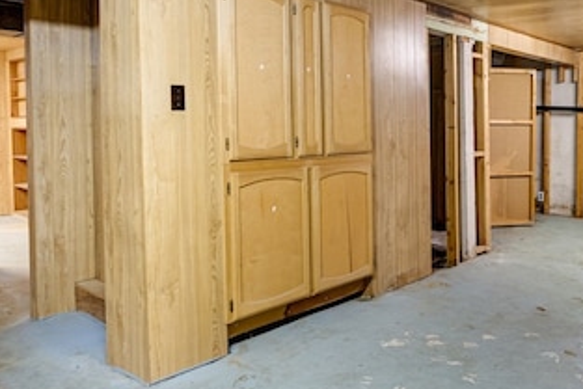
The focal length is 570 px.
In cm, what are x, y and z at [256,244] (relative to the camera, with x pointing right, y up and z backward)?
(-19, -27, -325)

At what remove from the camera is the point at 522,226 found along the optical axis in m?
6.58

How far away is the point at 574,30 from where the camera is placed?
18.6 feet

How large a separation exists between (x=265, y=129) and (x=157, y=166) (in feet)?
2.28

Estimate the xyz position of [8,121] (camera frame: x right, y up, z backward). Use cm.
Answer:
(-381, 102, -804)

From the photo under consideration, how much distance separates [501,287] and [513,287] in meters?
0.08

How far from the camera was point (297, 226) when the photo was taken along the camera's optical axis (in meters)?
3.45

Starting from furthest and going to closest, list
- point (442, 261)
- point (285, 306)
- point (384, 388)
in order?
1. point (442, 261)
2. point (285, 306)
3. point (384, 388)

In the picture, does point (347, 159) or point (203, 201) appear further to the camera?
point (347, 159)

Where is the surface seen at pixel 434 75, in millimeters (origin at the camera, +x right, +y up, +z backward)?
(1682, 1395, -6393)

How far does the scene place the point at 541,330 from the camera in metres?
3.32

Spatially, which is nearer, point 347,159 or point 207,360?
point 207,360

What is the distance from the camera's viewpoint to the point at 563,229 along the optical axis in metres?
6.31

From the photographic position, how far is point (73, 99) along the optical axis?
3.86 meters

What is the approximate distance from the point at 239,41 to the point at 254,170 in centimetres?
71

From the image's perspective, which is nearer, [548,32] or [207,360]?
[207,360]

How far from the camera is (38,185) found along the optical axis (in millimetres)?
3774

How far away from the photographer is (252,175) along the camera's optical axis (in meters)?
3.19

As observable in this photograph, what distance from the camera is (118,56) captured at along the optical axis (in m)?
2.81

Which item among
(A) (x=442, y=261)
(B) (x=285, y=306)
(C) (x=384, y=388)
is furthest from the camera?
(A) (x=442, y=261)

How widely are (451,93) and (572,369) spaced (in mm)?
2599

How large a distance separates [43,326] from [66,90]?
4.89 ft

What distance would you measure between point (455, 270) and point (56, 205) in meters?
3.06
